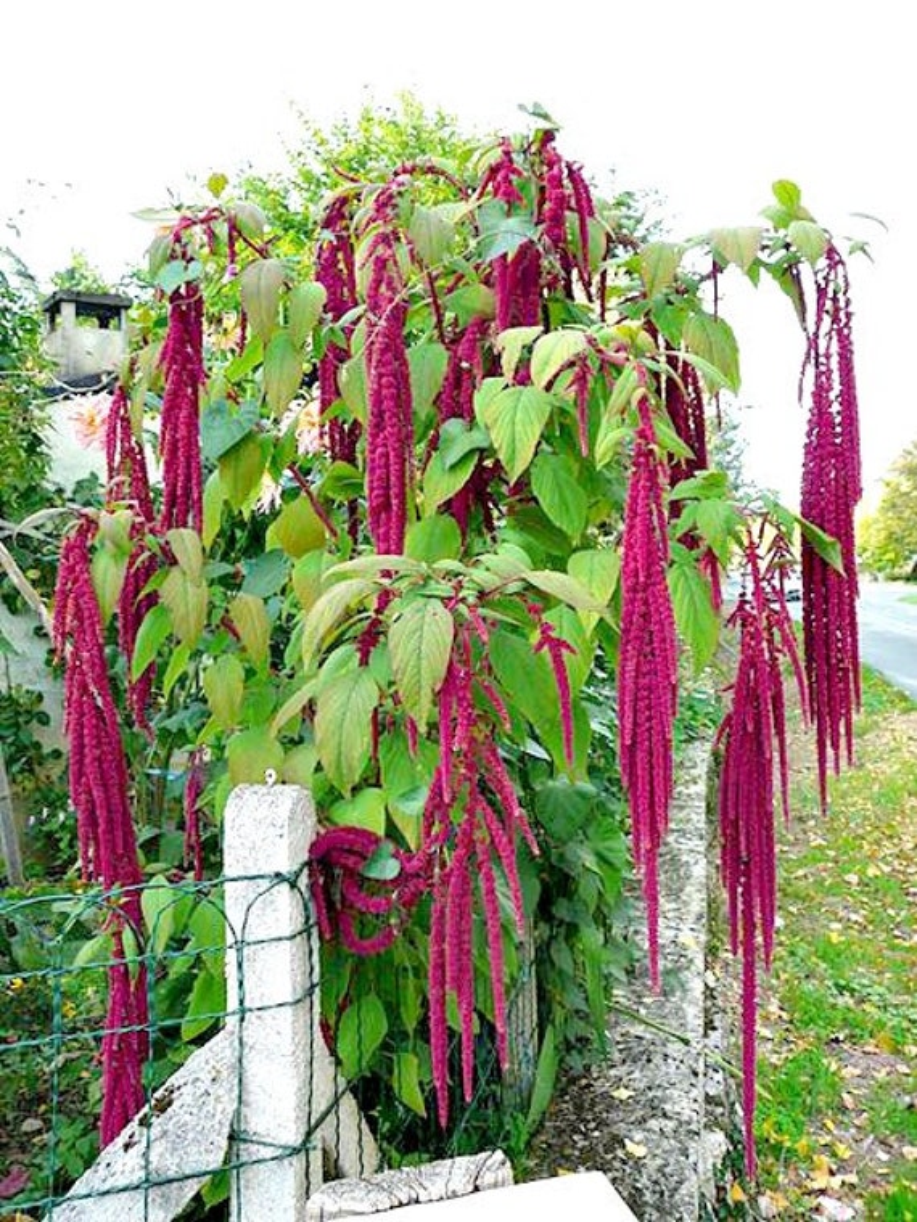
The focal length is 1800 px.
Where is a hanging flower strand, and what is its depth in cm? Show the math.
Location: (647, 674)
Edges: (642, 394), (657, 988)
Apparent span = √((657 − 642)² + (988 − 394)²) = 594 px
True span ≈ 52.7 cm
Depth = focal length × true span ÷ apparent span = 1800 × 52.7 ÷ 594 = 159.7 cm
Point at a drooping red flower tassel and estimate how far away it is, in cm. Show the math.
Location: (102, 824)
Edges: (78, 529), (121, 1127)
Apparent span = √((121 − 78)² + (1127 − 529)²) = 600 px
True span ≈ 66.0 cm
Depth = focal length × true span ÷ apparent span = 1800 × 66.0 ÷ 600 = 198.0 cm
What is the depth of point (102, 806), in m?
1.952
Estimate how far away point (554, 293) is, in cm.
218.8
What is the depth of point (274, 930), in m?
1.876
